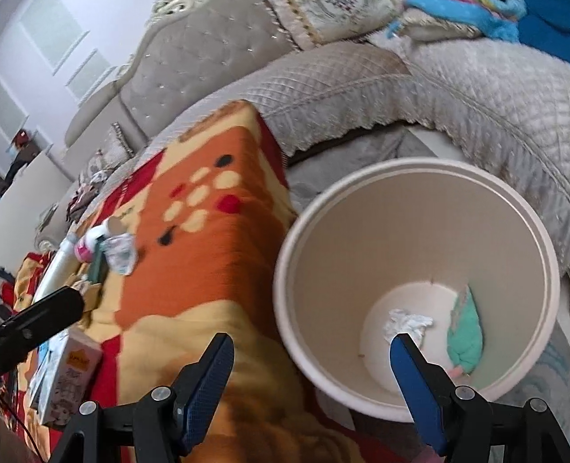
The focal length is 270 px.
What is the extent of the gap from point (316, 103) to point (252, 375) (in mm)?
1013

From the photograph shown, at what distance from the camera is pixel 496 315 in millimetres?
270

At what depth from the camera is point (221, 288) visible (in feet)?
0.66

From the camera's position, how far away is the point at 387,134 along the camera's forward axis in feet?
3.43

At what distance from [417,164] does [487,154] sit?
0.49 metres

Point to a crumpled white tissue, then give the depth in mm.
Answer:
(407,322), 372 mm

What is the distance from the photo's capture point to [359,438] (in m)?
0.21

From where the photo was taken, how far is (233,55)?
128.1 centimetres

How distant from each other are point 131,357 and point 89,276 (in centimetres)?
20.3

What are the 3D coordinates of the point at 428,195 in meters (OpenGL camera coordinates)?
(0.166, 0.047, -0.289)

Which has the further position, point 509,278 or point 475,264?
point 475,264

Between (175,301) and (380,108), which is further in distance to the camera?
(380,108)

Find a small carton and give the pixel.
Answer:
(67, 373)

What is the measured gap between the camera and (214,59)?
129.1 centimetres

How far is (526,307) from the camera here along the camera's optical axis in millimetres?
176

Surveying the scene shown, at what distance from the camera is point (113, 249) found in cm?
28.6

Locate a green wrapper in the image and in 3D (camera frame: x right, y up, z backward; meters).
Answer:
(465, 330), at (0.258, -0.135, -0.312)

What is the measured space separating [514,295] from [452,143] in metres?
0.83

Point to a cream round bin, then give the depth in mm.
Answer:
[522,237], 191 mm

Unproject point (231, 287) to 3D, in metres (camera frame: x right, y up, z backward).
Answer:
(-0.041, -0.042, -0.203)

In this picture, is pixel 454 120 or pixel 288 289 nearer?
pixel 288 289
